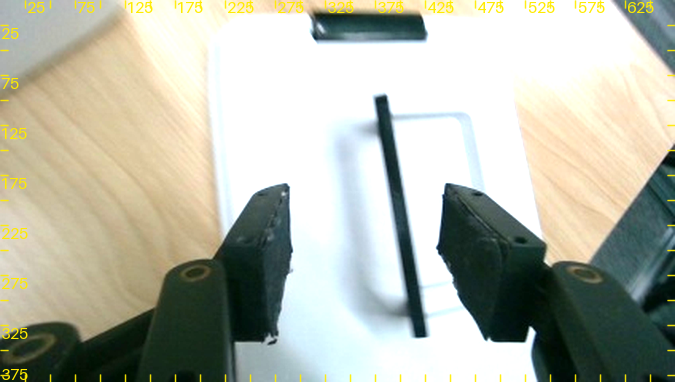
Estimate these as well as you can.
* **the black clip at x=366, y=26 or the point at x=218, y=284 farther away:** the black clip at x=366, y=26
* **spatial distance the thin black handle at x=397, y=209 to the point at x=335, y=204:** 0.036 metres
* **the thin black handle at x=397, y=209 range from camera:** 0.156 metres
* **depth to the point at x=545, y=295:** 0.069 metres
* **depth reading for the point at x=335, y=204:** 0.179 metres
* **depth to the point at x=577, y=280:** 0.064 metres
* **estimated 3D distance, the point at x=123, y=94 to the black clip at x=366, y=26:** 0.141 metres
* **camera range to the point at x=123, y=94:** 0.189 metres
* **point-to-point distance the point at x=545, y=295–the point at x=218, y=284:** 0.064 metres
